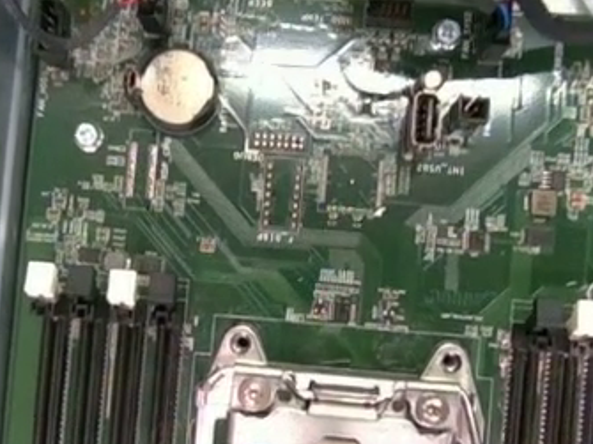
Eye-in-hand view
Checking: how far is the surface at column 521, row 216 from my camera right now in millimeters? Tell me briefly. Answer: Somewhere near 194 millimeters.
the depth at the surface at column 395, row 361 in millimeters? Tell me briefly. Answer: Somewhere near 189 millimeters.
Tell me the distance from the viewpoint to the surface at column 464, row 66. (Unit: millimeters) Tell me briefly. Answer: It's 199 millimeters away.
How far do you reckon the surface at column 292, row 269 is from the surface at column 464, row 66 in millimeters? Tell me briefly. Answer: About 74 millimeters apart.
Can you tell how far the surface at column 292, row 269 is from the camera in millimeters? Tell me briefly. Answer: I'd say 192 millimeters.
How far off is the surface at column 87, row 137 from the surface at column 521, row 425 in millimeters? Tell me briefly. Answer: About 142 millimeters.
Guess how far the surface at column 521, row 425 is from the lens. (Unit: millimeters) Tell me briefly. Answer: Somewhere near 185 millimeters.
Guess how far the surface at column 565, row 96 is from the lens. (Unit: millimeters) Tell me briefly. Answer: It's roughly 198 millimeters from the lens.
